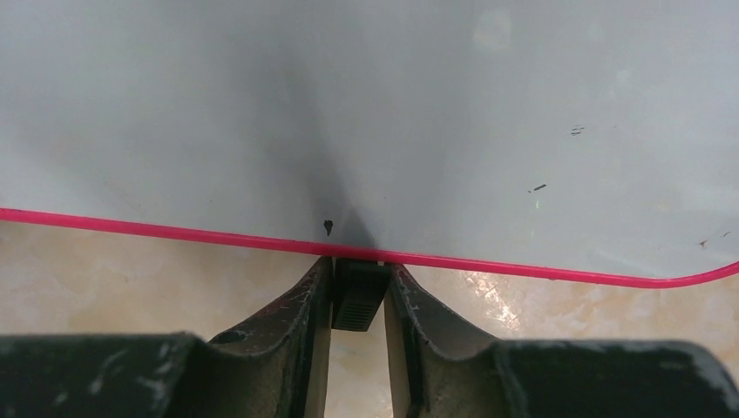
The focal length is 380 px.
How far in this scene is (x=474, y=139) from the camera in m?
0.142

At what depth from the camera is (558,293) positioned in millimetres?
165

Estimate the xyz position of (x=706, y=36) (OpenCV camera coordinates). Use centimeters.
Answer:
(12.0, -6.3, 13.3)

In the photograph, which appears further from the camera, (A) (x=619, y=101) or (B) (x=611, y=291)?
(B) (x=611, y=291)

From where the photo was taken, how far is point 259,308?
0.506 ft

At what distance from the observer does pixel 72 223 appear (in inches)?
5.74

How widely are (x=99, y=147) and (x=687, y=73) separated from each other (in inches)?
8.59

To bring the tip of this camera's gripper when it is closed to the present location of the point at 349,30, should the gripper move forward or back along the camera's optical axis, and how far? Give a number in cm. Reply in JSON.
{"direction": "back", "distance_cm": 2.0}

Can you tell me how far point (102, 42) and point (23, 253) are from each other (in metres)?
0.088

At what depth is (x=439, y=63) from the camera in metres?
0.133

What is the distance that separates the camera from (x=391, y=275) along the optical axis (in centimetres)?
11.8

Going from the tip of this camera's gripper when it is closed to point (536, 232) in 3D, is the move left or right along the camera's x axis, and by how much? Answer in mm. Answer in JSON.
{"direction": "right", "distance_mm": 72}

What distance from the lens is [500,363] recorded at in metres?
0.033

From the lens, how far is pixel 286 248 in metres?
0.152

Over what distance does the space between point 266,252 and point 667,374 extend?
5.45 inches

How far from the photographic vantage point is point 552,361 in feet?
0.109

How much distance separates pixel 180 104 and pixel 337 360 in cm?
11.8

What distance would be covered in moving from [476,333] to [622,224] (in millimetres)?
114

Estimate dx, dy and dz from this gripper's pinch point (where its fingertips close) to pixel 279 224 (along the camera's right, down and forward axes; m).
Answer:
(-0.032, -0.015, 0.001)

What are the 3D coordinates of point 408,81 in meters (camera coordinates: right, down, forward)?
(0.014, -0.047, 0.135)

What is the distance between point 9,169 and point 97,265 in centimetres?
4.6

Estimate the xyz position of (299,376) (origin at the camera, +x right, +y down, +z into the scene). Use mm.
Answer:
(-12, 28, 64)

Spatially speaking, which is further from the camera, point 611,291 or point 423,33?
point 611,291

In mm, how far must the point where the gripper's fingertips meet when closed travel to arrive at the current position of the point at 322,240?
18
